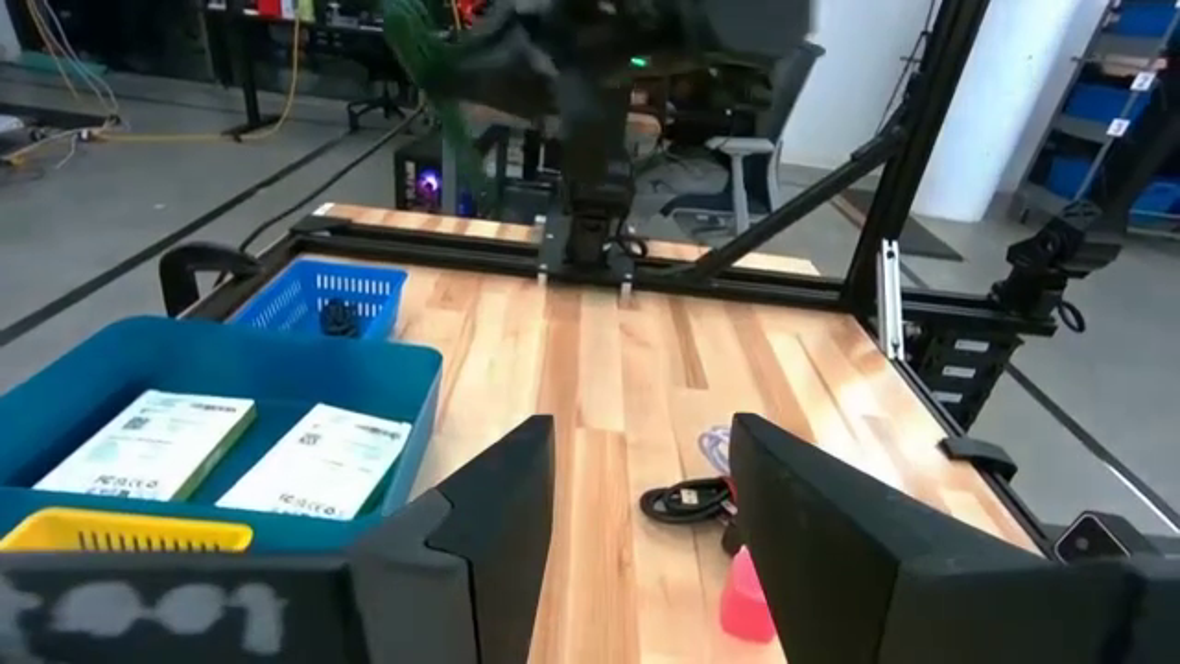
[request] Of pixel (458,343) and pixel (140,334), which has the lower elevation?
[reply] Pixel (458,343) is lower.
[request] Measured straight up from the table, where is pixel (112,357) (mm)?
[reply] Its height is 47 mm.
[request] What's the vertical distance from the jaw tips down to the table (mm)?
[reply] I'd estimate 261 mm.
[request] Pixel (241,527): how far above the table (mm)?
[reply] It's 63 mm up.
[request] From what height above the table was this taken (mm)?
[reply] The camera is at 330 mm.
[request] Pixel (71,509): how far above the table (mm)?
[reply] Its height is 59 mm.
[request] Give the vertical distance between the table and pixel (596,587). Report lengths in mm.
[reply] Its height is 0 mm.
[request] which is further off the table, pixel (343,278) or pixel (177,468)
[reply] It's pixel (343,278).
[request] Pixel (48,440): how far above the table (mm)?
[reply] Its height is 26 mm.
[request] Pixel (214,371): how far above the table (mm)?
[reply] Its height is 29 mm.
